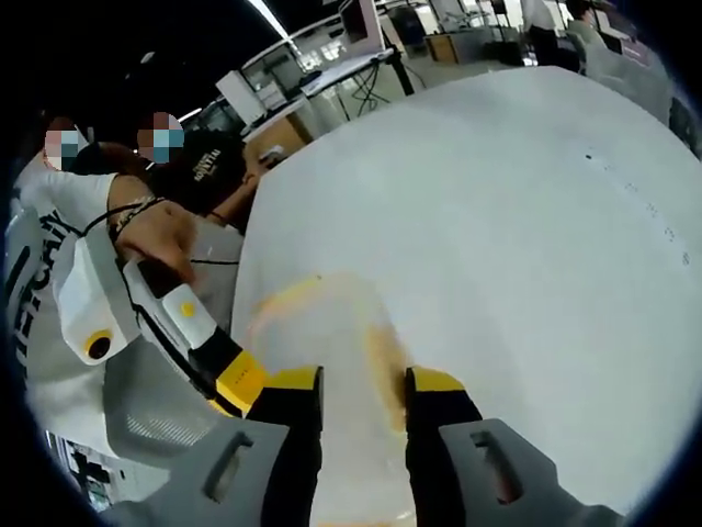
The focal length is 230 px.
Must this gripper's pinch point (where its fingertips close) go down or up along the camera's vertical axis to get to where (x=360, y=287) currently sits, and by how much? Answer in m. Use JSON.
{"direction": "up", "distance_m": 0.035}

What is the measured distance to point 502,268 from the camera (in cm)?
18.2

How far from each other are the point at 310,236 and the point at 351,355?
0.186 meters

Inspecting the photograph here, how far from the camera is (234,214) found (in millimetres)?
760

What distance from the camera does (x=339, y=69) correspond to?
1.611 ft

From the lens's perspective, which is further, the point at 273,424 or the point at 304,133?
the point at 304,133

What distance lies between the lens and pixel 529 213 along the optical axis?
19.4 cm

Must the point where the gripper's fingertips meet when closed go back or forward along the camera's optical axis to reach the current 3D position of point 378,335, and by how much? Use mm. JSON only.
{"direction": "forward", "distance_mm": 76}

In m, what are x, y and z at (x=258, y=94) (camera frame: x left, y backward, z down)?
(2.181, -3.593, -3.692)

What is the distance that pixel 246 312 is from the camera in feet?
1.002

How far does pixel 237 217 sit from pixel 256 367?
820mm

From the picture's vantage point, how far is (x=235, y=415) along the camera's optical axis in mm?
133

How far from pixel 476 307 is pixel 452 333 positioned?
0.030 m

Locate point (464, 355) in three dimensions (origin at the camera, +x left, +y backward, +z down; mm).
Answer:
(-82, -161, 69)

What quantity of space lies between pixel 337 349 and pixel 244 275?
23.8cm

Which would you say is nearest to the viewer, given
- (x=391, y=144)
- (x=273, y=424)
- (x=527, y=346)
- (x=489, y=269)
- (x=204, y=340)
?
(x=273, y=424)

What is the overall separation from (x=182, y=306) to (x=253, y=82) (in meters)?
5.571

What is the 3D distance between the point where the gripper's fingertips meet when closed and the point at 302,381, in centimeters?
5.3

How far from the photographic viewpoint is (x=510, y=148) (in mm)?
253

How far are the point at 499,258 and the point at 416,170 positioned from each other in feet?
0.602

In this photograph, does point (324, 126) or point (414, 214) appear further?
point (324, 126)

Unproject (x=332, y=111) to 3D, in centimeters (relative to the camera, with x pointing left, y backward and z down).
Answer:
(24.6, -173.5, -140.0)

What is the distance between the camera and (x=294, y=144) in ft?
5.499

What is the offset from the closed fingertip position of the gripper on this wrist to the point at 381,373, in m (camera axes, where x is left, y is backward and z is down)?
(-0.006, -0.055, 0.035)

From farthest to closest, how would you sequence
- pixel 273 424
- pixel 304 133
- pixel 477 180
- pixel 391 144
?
pixel 304 133
pixel 391 144
pixel 477 180
pixel 273 424

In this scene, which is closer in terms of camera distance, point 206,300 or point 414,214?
point 414,214

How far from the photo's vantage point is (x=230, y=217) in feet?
2.490
